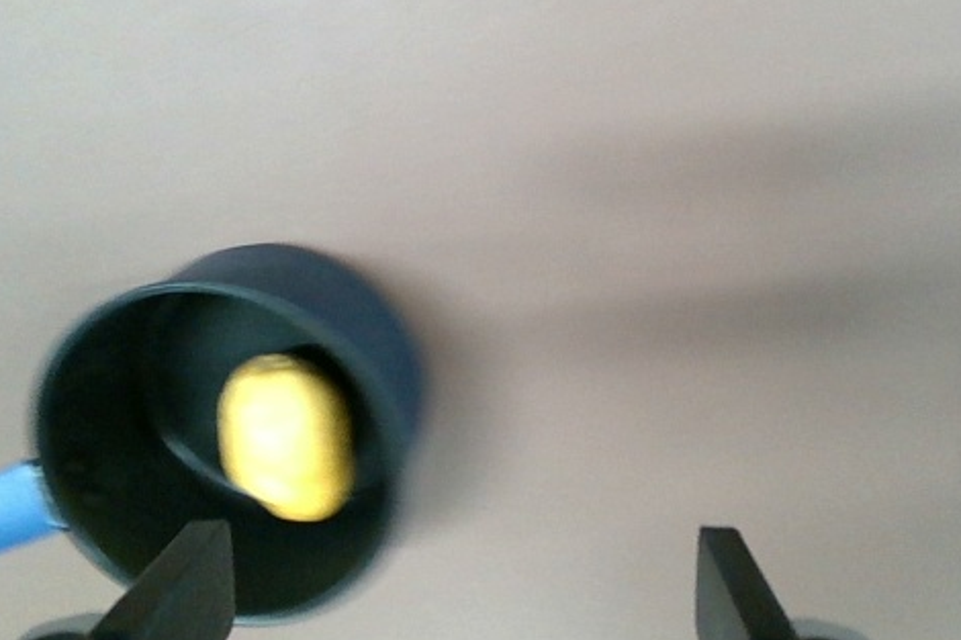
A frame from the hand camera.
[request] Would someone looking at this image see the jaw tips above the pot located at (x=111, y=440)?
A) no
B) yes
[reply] A)
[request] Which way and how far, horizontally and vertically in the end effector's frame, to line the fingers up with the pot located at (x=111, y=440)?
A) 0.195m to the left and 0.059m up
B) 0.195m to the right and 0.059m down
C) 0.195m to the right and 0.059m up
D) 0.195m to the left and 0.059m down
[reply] D)
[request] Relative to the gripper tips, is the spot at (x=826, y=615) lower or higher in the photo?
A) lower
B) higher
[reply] A)
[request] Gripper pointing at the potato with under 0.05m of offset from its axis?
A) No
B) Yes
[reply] A)
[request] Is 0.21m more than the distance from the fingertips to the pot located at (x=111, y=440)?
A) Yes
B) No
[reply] B)
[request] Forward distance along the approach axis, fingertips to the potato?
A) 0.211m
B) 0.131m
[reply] A)
